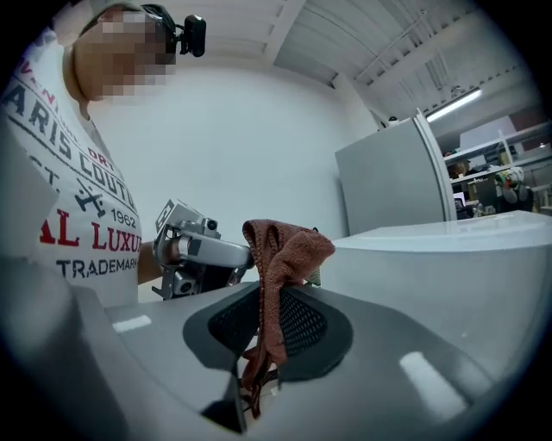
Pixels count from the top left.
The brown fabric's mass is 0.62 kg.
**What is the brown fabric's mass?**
The brown fabric's mass is 0.62 kg.

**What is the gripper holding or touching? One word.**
Cloth

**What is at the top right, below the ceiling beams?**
It is a lit ceiling light above some shelves.

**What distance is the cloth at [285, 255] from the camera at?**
about 3.8in

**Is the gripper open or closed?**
Closed on something

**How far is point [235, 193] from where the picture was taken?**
about 25.1in

